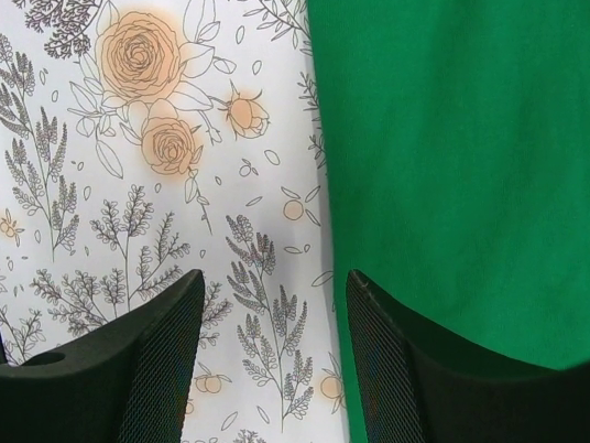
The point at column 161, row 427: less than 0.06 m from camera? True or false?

False.

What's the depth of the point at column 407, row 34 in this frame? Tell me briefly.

Estimated at 0.177 m.

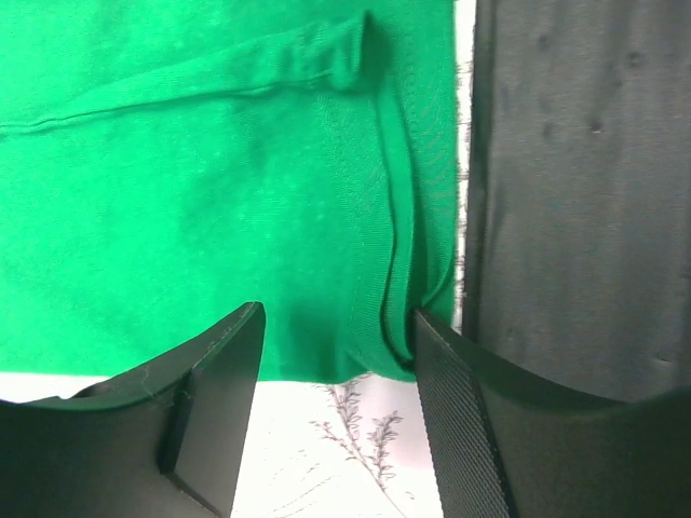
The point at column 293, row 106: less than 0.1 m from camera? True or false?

False.

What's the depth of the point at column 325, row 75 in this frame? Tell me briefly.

Estimated at 0.142 m.

